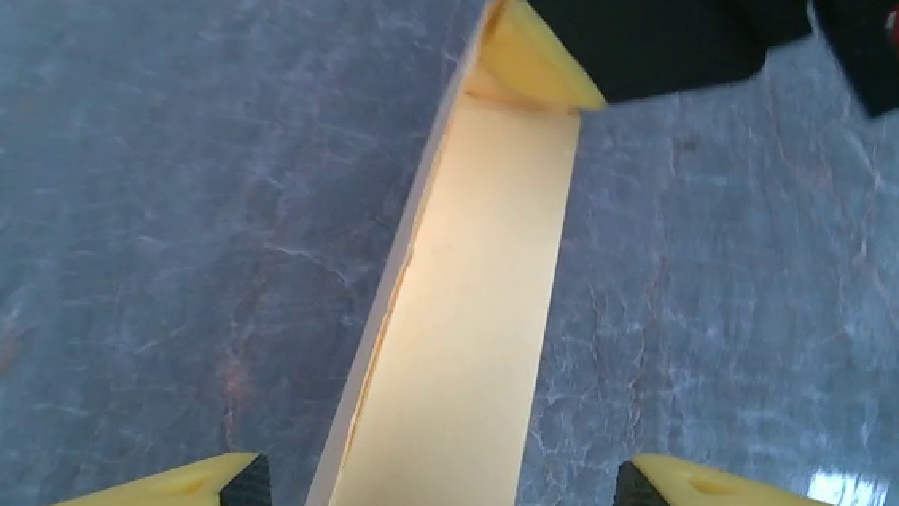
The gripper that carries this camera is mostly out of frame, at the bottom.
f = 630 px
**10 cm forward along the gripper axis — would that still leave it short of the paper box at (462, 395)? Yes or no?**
no

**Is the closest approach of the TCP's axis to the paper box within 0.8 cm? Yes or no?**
no

